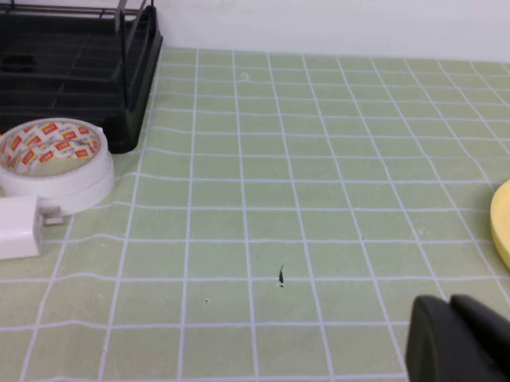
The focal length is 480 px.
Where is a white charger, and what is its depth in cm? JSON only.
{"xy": [21, 228], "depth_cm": 33.9}
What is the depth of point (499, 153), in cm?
49.7
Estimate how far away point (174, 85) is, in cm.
53.6
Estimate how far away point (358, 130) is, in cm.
50.3
